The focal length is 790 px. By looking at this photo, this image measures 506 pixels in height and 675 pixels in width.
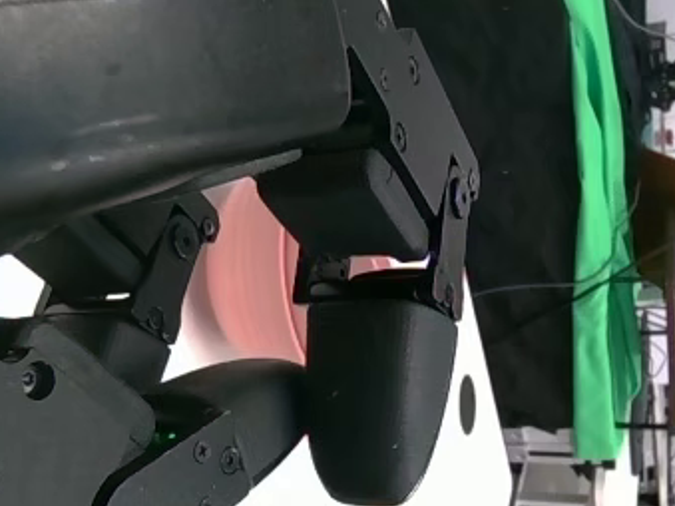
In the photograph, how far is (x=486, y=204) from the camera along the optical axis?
99.2 cm

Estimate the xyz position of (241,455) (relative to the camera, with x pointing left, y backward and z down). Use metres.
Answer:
(0.015, -0.119, 0.031)

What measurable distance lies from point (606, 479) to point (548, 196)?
1.909 ft

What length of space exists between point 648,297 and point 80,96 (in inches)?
47.10

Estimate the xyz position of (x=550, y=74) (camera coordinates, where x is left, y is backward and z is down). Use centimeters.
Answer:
(-24.4, -91.8, -20.3)

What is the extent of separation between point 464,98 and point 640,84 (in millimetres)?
521

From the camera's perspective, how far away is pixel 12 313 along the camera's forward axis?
25.7cm

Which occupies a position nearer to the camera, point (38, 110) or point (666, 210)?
point (38, 110)

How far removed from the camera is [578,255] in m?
1.00

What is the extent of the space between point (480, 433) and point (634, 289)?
0.48 m

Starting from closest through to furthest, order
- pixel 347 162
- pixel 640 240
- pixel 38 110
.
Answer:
pixel 38 110 → pixel 347 162 → pixel 640 240

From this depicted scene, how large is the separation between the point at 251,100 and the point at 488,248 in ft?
3.15

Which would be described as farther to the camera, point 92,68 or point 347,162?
point 347,162

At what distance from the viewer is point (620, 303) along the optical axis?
1092 millimetres

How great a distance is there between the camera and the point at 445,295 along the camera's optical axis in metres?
0.14

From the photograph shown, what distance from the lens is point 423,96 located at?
5.24 inches

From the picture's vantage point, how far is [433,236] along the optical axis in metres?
0.14

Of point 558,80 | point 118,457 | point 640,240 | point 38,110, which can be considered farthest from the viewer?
point 640,240

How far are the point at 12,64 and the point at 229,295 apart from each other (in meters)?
0.29

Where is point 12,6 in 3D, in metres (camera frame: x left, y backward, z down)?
(0.025, -0.064, -0.019)

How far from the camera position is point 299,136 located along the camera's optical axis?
0.09 metres

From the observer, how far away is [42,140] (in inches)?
2.56

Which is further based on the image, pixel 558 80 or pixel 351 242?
pixel 558 80
